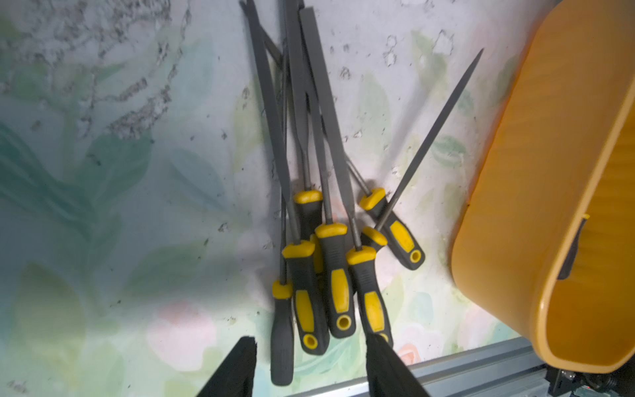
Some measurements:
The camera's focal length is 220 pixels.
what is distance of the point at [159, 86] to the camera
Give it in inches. roughly 4.0 inches
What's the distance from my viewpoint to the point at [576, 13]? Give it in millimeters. roughly 129 millimeters
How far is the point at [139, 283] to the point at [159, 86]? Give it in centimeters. roughly 9.0 centimeters
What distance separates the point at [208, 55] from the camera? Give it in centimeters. roughly 10.4 centimeters
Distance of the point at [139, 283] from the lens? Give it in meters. roughly 0.113 meters
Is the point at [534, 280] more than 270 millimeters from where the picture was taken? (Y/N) N
